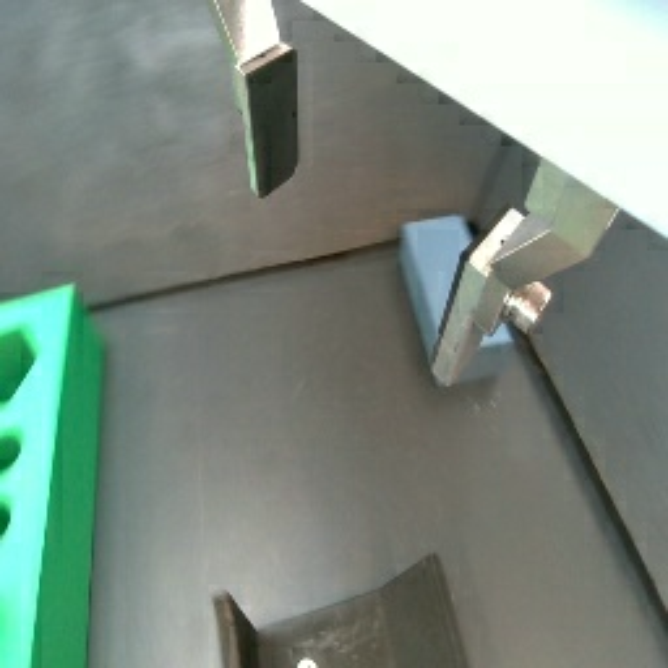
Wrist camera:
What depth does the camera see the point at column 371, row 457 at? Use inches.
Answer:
It's 10.8 inches away.
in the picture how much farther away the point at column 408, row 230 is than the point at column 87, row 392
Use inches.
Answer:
Around 1.8 inches deeper.
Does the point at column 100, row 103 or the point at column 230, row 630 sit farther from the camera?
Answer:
The point at column 100, row 103 is further.
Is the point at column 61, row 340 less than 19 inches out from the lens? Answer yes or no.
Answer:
Yes
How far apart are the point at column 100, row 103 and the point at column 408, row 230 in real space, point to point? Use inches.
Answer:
approx 10.0 inches
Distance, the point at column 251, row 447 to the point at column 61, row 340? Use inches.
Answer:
Around 5.3 inches.
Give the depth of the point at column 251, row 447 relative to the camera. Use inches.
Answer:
The depth is 11.1 inches.
